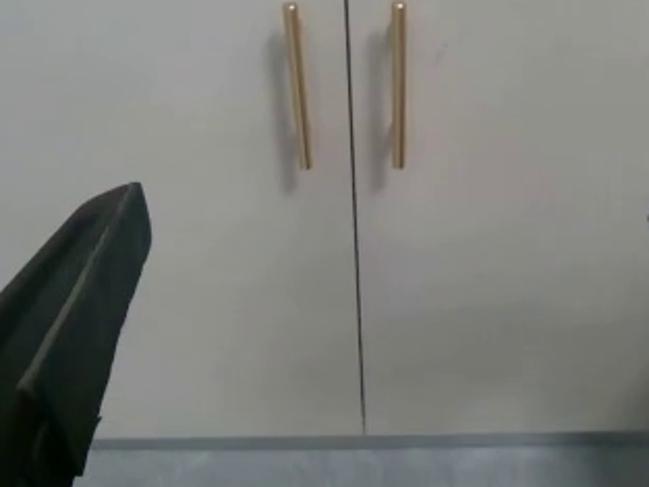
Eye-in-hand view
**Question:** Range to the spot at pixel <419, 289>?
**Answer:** 69.8 centimetres

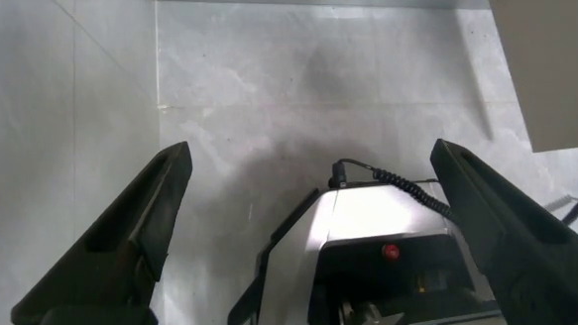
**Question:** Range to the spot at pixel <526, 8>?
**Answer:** 67.7 centimetres

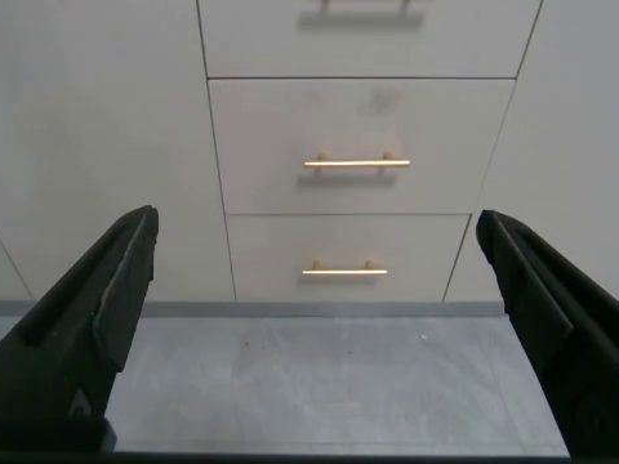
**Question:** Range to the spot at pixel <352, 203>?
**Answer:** 69.0 centimetres

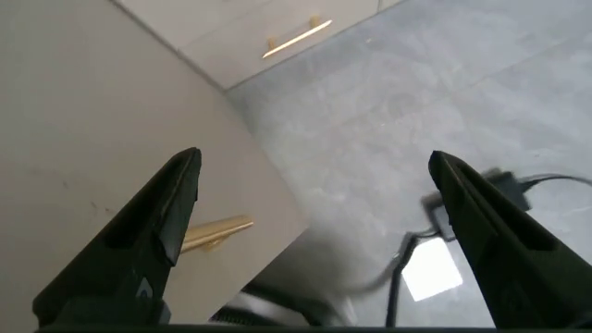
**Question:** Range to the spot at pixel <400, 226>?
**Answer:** 74.0 centimetres

